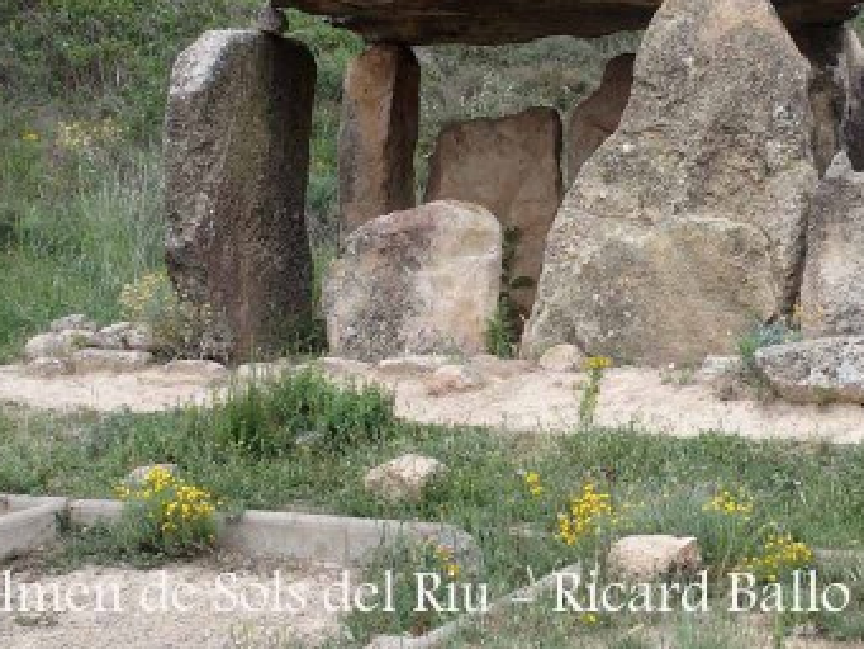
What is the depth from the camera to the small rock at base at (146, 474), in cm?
707.4
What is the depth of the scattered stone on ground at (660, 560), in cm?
577.7
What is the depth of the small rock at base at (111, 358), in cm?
978.1
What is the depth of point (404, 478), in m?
6.836
